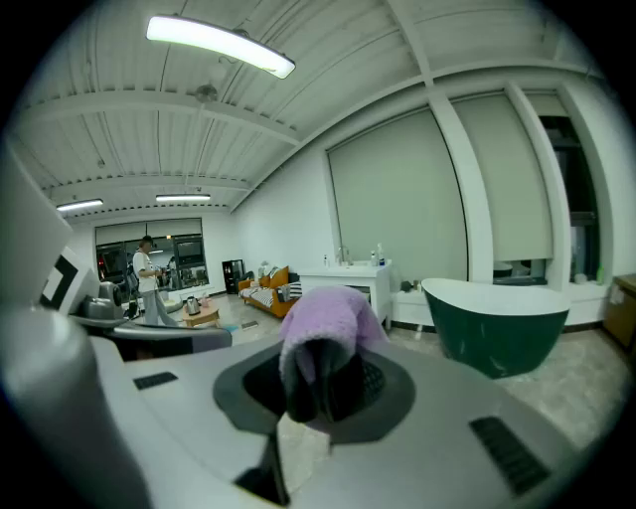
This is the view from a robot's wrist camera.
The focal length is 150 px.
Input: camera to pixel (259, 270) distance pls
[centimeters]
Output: about 309.8cm
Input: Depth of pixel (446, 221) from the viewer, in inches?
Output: about 49.9in
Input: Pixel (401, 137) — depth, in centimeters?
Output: about 137.9cm
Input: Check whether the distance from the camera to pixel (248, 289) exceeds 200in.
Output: no
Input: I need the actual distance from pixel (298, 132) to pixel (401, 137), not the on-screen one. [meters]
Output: about 1.489m
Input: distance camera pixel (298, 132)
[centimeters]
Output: about 191.4cm
